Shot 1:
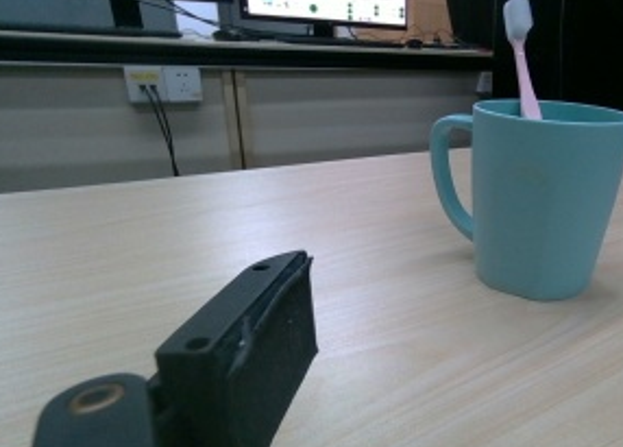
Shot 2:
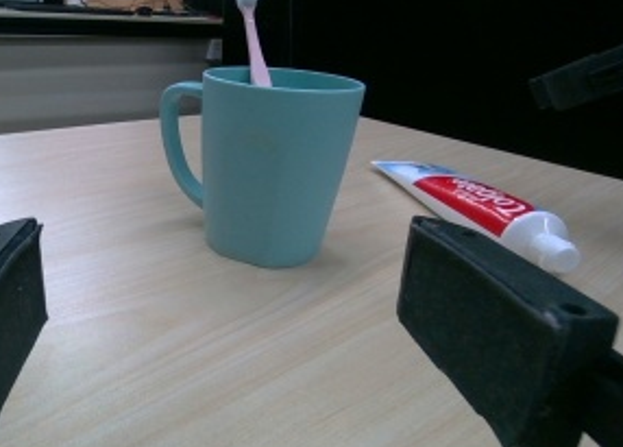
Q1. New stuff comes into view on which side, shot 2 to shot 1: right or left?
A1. left

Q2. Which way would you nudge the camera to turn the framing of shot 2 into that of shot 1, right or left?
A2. left

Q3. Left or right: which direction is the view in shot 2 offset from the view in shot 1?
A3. right

